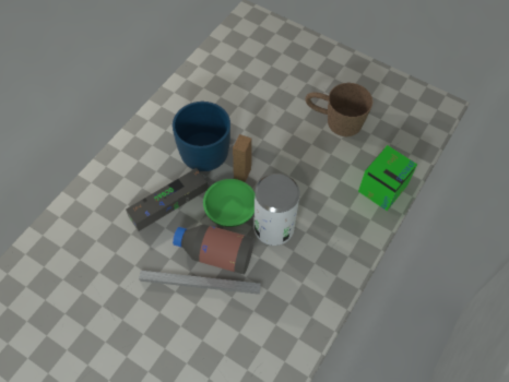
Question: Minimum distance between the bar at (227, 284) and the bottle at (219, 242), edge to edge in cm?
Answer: 1 cm

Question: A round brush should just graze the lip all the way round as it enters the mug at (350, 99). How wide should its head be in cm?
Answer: 7 cm

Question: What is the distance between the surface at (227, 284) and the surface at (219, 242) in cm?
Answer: 7 cm

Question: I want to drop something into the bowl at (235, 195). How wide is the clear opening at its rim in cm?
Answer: 8 cm

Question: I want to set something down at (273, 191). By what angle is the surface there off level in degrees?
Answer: 0 deg

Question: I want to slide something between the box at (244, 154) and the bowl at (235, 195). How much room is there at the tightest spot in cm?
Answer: 1 cm

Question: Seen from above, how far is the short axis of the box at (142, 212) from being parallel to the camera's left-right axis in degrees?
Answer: 53 deg

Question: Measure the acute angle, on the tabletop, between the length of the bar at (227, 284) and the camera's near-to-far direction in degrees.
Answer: 85 deg

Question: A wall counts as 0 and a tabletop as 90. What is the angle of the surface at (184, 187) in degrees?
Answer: 89 deg

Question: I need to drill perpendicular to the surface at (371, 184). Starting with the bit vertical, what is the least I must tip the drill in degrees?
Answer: 90 deg

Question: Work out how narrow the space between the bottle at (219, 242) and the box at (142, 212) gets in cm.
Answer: 5 cm

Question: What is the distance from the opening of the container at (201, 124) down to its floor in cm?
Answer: 8 cm

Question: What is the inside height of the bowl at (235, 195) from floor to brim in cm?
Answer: 2 cm

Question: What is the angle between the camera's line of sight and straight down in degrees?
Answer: 30 deg

